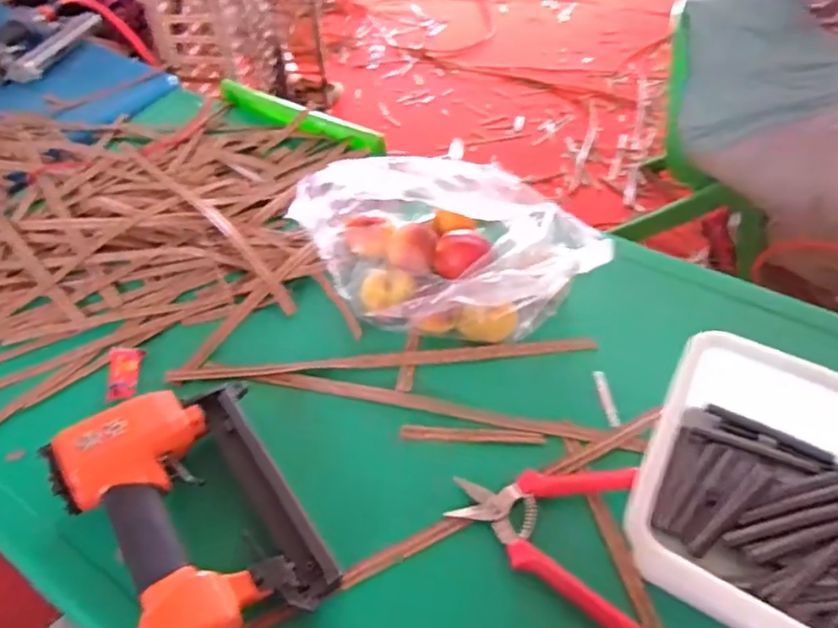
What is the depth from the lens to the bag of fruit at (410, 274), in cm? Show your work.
Opposite edges: (288, 208), (611, 259)
Physical size across the view ≈ 31.3 cm
Apparent size = √((611 − 288)² + (259 − 208)²) = 327 px
Focal length ≈ 590 px
Depth = focal length × physical size / apparent size = 590 × 31.3 / 327 = 56.5 cm
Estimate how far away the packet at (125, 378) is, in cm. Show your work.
Opposite edges: (123, 347), (117, 402)
Physical size across the view ≈ 5.2 cm
Apparent size = √((123 − 117)² + (402 − 347)²) = 55 px
Depth = focal length × physical size / apparent size = 590 × 5.2 / 55 = 55.8 cm
